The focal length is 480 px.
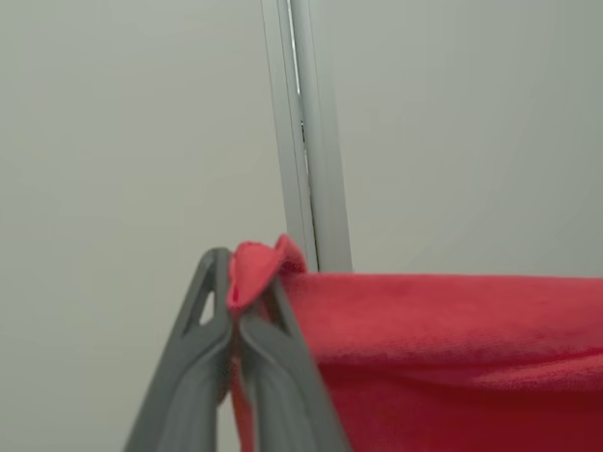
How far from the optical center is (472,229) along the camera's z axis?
0.590m

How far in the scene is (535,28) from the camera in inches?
23.98

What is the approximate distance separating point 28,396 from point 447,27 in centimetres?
62.4

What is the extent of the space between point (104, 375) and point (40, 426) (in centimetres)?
8.3

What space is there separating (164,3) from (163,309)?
1.081 feet

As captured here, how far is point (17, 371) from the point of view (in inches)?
17.74

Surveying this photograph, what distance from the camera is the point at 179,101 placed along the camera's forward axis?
49.9cm

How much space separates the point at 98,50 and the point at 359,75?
29.0 centimetres

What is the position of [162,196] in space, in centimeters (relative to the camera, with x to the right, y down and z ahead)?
(-14.8, -3.2, 49.3)

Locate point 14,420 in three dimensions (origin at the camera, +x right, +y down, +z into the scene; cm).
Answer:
(-29.4, 20.1, 44.9)

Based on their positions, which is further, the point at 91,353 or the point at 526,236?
the point at 526,236

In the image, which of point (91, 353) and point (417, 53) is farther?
point (417, 53)

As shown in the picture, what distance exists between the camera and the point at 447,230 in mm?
583

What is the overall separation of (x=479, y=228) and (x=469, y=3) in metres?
0.269

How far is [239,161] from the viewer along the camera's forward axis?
0.518m

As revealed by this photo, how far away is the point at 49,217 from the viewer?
46.0 cm

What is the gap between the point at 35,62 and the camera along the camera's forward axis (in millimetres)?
456

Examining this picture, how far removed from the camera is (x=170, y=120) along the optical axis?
49.6cm

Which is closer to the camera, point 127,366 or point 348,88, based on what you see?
point 127,366

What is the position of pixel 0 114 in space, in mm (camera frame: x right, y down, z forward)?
(-303, -114, 446)

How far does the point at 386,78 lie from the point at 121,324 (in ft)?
1.330
